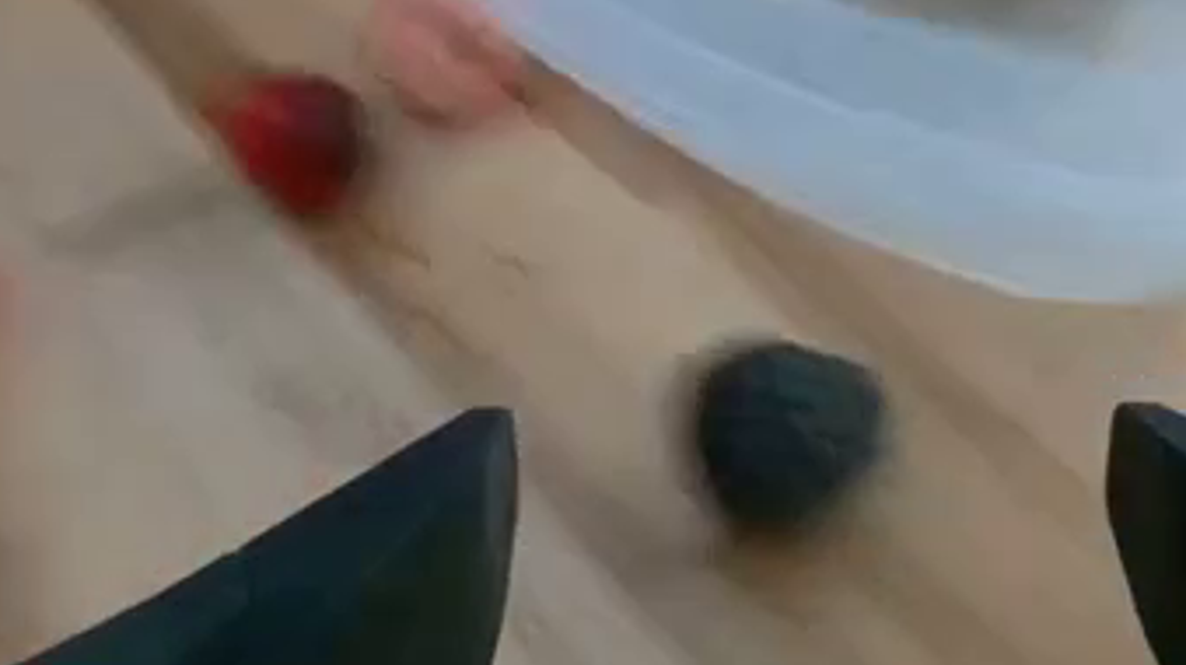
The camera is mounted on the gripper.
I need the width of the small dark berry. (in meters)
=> approximately 0.026m
